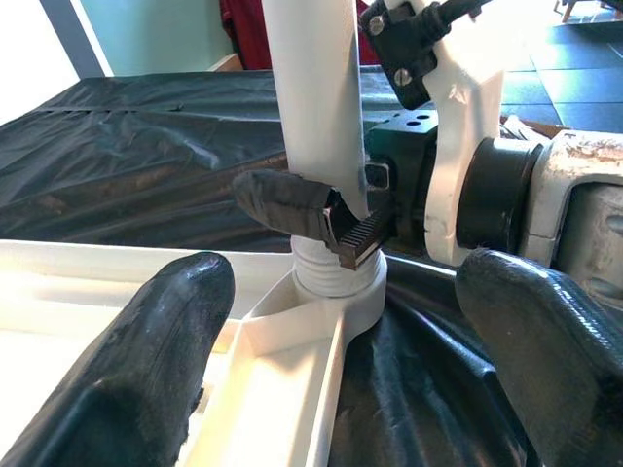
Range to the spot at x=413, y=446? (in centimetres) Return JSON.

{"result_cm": 17.8}

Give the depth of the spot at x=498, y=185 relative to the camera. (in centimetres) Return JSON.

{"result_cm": 13.2}

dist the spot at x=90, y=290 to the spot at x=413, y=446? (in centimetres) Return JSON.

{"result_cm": 22.3}

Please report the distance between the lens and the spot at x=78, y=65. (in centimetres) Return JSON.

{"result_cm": 82.9}

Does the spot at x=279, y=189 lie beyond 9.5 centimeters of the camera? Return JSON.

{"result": true}

